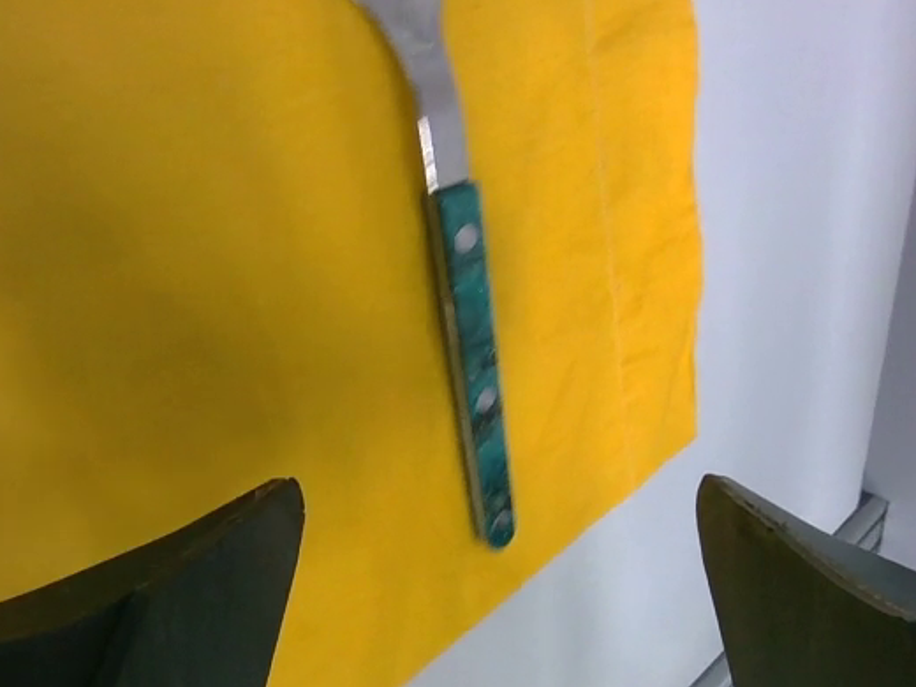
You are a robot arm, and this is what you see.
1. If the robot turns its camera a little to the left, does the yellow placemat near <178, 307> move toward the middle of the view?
yes
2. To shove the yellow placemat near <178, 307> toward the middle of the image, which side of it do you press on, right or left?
left
